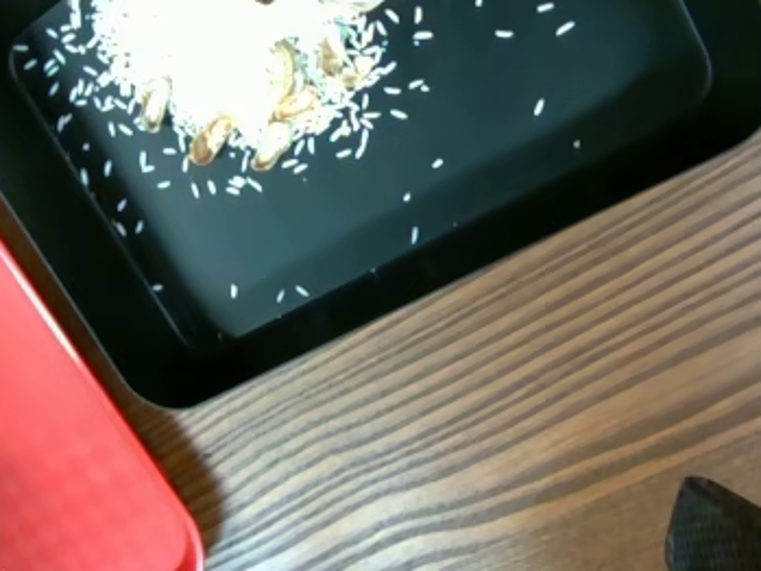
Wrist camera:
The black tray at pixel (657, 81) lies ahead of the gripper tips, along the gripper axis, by 19.0 cm.
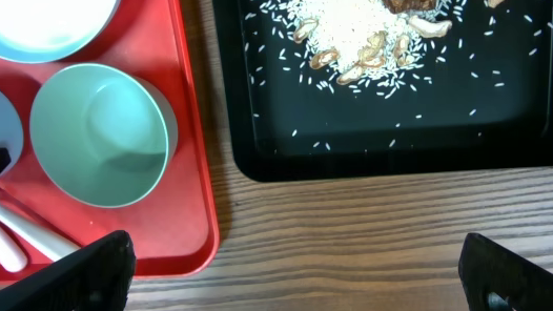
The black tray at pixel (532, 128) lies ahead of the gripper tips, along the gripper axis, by 18.3 cm.
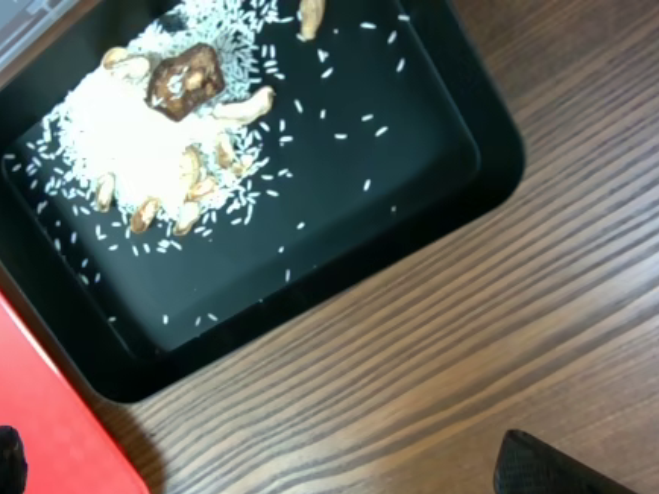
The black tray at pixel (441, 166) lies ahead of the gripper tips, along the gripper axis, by 19.6 cm.
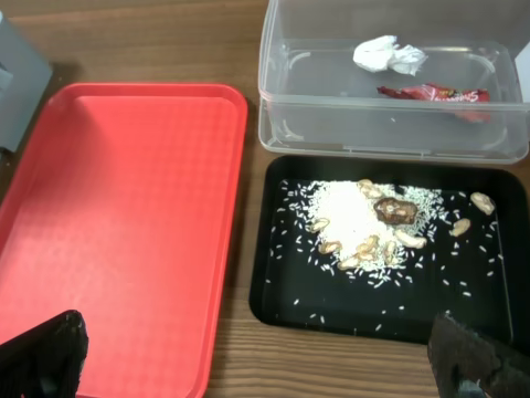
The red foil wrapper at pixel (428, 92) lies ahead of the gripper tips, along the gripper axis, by 39.0 cm.
